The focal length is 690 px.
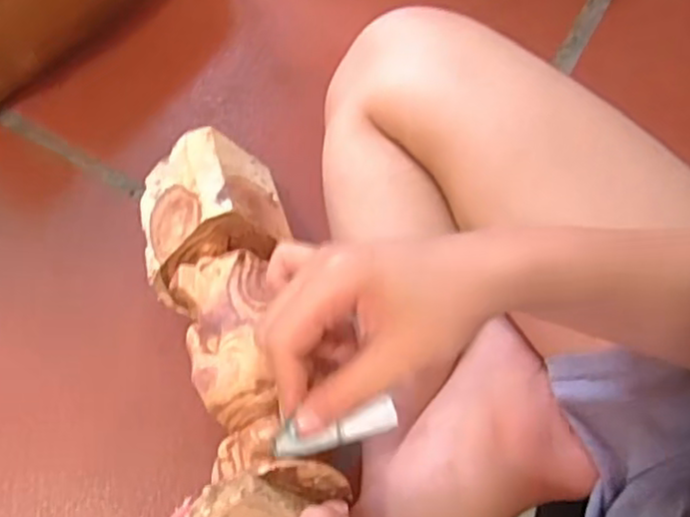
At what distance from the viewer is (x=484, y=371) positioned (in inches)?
17.76

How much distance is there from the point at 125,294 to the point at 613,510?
38.7 cm

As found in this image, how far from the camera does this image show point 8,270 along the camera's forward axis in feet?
1.77

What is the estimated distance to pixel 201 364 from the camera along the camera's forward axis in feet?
1.22

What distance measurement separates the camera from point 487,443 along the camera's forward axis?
0.43 metres

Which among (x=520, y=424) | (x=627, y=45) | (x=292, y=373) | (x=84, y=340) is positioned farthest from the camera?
(x=627, y=45)

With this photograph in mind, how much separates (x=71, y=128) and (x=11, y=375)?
0.22 m

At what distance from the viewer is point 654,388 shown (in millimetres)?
408

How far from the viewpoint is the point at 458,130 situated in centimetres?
48.4

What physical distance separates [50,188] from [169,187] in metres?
0.16

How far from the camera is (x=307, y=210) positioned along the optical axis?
1.949 ft

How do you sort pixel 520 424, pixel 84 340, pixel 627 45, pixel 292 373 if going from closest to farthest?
pixel 292 373
pixel 520 424
pixel 84 340
pixel 627 45

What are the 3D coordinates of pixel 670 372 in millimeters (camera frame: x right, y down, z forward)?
(179, 65, 407)

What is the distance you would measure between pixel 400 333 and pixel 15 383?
355 millimetres

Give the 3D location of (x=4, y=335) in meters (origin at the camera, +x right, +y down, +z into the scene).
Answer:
(-0.274, 0.062, 0.525)

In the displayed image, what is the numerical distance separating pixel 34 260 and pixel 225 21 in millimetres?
292

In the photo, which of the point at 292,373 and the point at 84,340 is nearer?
the point at 292,373

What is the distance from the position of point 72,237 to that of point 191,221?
0.616 feet

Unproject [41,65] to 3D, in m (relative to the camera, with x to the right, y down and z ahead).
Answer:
(-0.273, -0.171, 0.599)

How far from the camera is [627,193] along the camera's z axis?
0.48 metres

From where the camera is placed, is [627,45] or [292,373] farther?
[627,45]

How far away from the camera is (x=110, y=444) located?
510mm
